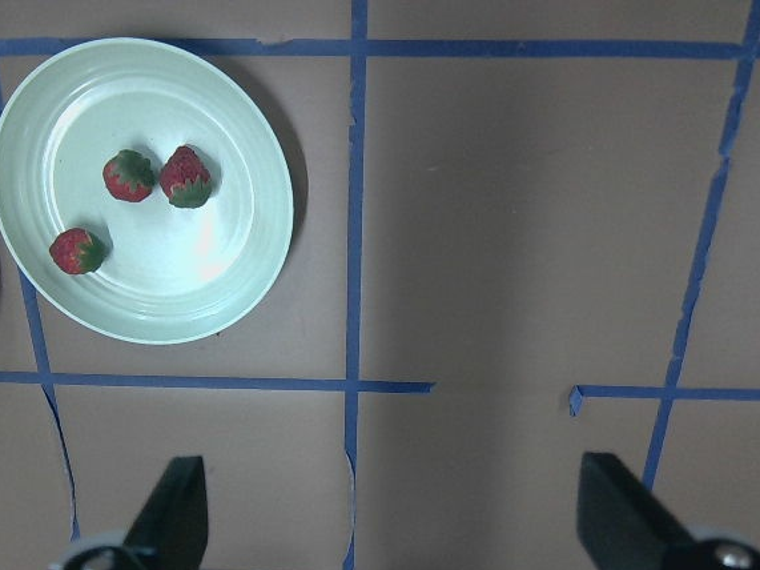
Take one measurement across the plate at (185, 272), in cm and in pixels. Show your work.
True span ≈ 19.5 cm
Edges: (141, 40), (141, 342)
Apparent span = 342 - 40 = 302 px
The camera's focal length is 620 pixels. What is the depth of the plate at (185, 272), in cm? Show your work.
Distance = focal length · true span / apparent span = 620 · 19.5 / 302 = 40.0 cm
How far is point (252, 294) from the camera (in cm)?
42.5
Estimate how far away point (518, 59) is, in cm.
38.4
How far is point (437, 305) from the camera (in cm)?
44.6
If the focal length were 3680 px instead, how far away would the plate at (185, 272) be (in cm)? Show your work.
Distance = focal length · true span / apparent span = 3680 · 19.5 / 302 = 237.6 cm
